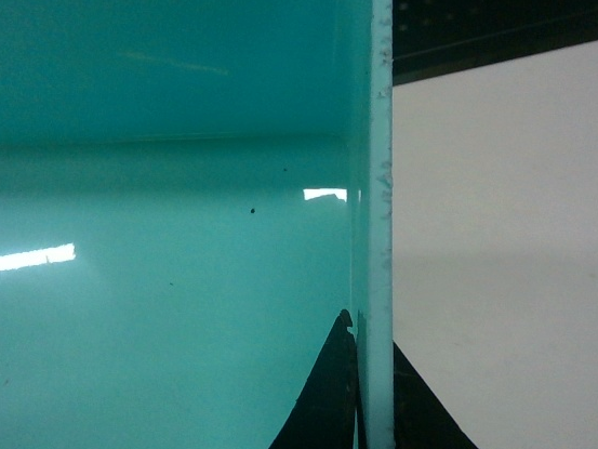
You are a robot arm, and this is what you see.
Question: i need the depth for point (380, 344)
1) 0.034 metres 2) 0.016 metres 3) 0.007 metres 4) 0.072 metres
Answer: 4)

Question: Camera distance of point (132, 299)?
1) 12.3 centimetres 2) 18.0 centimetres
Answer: 2)

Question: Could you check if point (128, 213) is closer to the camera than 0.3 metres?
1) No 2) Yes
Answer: 2)

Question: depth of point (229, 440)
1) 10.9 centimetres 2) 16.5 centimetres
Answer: 2)

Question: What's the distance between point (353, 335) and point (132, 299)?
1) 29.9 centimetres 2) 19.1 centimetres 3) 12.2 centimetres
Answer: 3)

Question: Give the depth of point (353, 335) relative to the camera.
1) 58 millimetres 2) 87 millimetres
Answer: 2)

